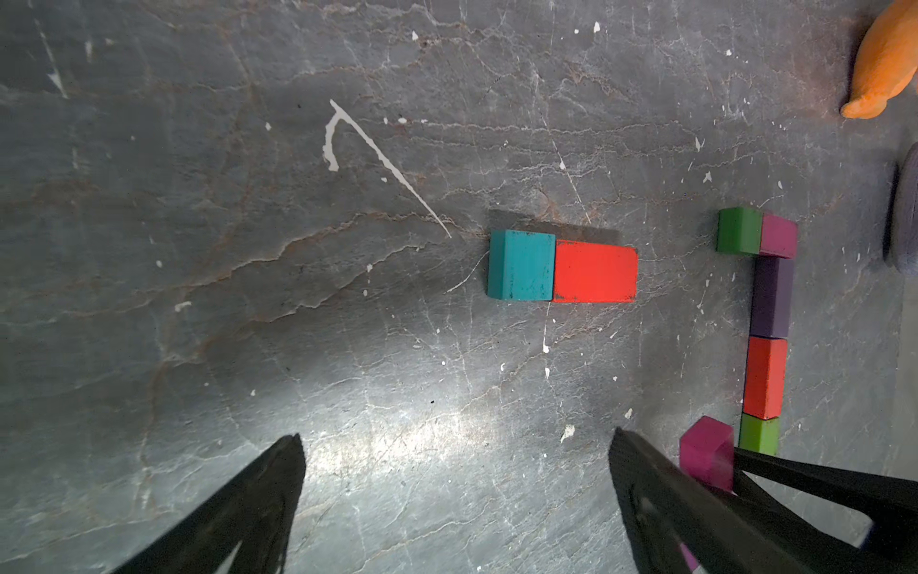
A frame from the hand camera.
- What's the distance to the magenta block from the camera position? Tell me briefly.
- Close to 0.165 m.
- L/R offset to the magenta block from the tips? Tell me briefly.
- 0.128 m to the right, more or less.
